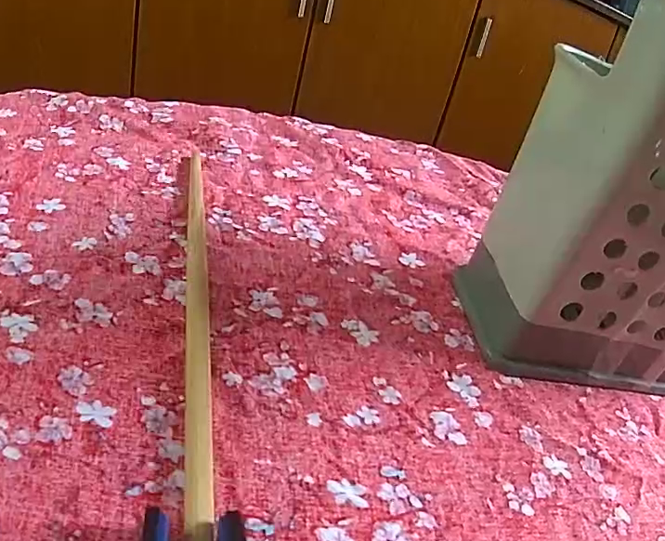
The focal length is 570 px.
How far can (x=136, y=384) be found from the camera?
14.8 cm

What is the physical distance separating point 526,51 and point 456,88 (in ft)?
0.727

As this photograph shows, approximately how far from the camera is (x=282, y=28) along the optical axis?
4.004 ft

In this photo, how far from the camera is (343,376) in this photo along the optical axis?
0.174 meters

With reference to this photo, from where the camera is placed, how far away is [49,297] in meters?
0.163

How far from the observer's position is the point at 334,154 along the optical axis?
0.291 m

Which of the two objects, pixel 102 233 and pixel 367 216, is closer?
pixel 102 233

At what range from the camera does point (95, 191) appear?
0.702ft

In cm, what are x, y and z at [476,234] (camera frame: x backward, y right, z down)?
(-27.1, 7.0, -1.9)

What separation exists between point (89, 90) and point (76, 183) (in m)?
1.152

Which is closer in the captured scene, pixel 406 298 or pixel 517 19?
pixel 406 298

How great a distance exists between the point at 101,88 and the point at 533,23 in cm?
105.8

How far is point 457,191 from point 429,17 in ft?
3.692

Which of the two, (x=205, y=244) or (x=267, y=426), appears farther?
(x=205, y=244)

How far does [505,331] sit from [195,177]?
0.136 m

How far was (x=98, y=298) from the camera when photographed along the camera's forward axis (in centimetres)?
17.0

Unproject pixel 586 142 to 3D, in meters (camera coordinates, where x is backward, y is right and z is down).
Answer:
(-0.163, 0.080, -0.042)

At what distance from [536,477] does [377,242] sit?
0.373ft

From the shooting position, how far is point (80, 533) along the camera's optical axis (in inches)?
4.31

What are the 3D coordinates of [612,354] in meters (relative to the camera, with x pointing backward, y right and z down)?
(-0.206, 0.112, 0.026)

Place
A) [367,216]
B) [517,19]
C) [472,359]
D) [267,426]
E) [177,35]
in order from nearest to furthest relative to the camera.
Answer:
[267,426] < [472,359] < [367,216] < [177,35] < [517,19]

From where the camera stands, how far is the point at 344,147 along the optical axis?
30.1 centimetres

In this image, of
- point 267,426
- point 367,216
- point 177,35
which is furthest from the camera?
point 177,35
